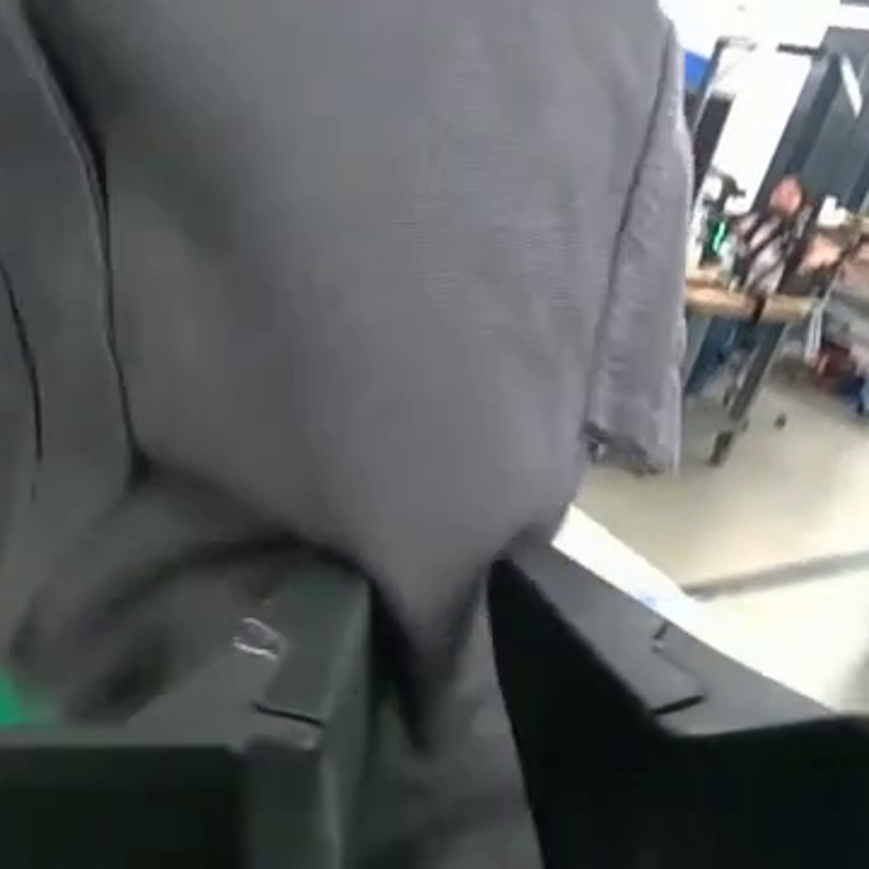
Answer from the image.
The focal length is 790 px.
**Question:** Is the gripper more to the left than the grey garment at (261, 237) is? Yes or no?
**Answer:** no

